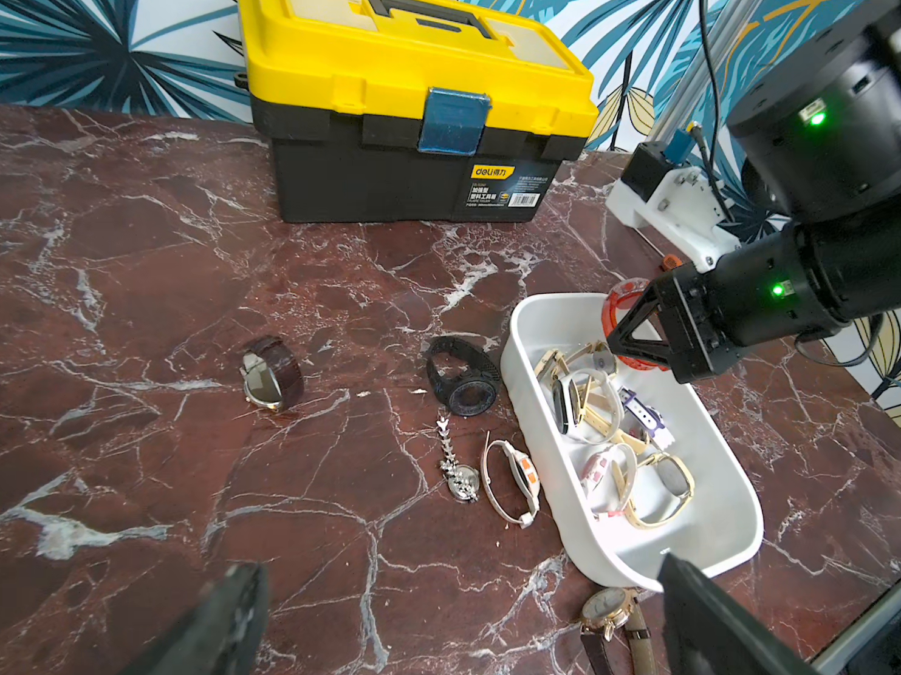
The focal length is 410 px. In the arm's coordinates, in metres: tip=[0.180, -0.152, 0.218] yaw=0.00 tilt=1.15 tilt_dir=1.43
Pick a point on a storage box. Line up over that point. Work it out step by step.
Storage box: at (514, 363)
Where the gripper would land: (358, 647)
Offset right in the image ~ 0.104 m
Offset up in the image ~ 0.197 m
Image right, in the arm's axes = (cos(yaw), sin(yaw)) = (cos(0.00), sin(0.00)) = (1.000, 0.000)
Image up, in the arm's axes = (-sin(yaw), cos(yaw)) = (0.000, 1.000)
Move = offset right * image right + offset up * image up = 0.104 * (1.000, 0.000) + 0.197 * (0.000, 1.000) = (0.104, 0.197) m
Target = tip + move = (0.180, -0.152) + (0.104, 0.197) = (0.284, 0.045) m
Distance to move = sqrt(0.104**2 + 0.197**2) = 0.223 m
Lined up to begin with (within 0.02 m)? 0.223 >= 0.02, so no
